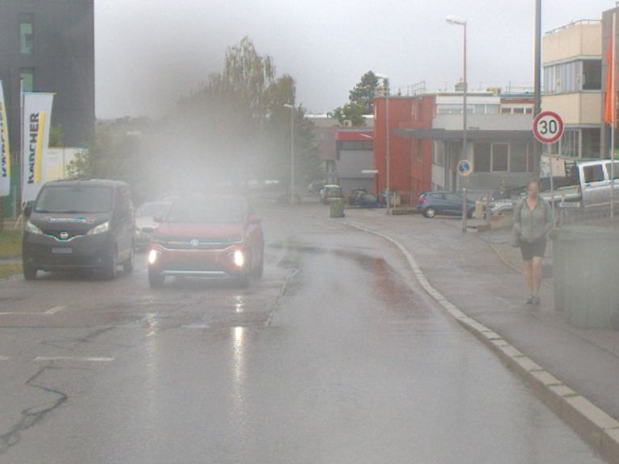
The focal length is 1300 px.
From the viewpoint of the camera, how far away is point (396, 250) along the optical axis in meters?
36.5

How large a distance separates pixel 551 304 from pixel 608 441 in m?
9.81

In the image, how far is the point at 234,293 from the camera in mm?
20494

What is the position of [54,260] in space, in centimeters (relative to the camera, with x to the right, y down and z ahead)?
(-466, 50, 2405)

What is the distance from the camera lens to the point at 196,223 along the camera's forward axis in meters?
23.3

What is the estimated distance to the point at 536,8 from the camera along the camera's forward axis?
24.4 meters

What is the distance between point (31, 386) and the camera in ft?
35.2

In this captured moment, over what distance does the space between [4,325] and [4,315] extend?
1.21 meters

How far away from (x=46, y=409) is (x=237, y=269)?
13.3 metres

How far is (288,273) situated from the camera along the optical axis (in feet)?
85.5

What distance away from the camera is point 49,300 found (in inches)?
746

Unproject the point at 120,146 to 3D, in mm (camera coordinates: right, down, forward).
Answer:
(-6715, -2924, 46645)

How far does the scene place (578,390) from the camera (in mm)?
9858

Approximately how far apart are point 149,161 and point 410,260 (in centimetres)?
2674

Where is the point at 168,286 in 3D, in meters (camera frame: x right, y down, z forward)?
(-2.41, 0.89, 22.34)

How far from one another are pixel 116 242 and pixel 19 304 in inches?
225

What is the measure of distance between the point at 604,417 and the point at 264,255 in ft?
53.4

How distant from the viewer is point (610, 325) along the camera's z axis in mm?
14271
